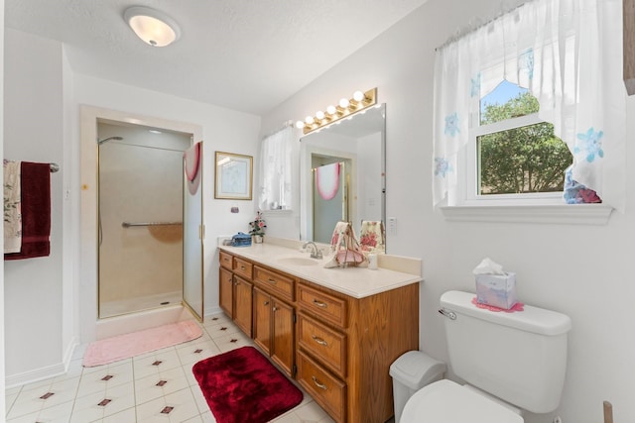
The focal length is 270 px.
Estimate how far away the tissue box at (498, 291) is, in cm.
119.6
